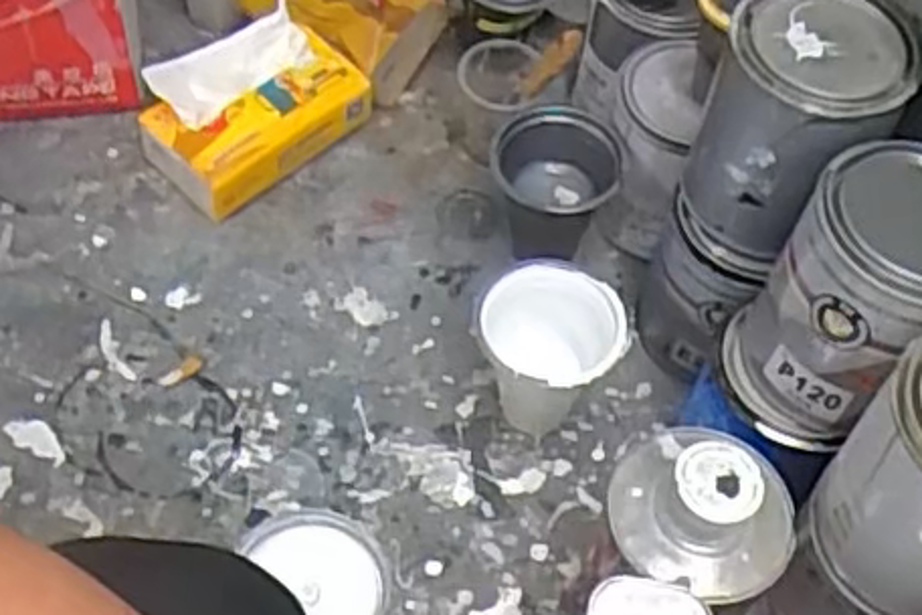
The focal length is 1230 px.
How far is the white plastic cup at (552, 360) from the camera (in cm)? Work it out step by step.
Edge pixels: (542, 262), (542, 436)
Physical size ≈ 11.4 cm
Size in the image = 436 − 262 = 174 px
Distance from the camera = focal length × physical size ÷ size in the image = 1230 × 11.4 ÷ 174 = 80.6 cm
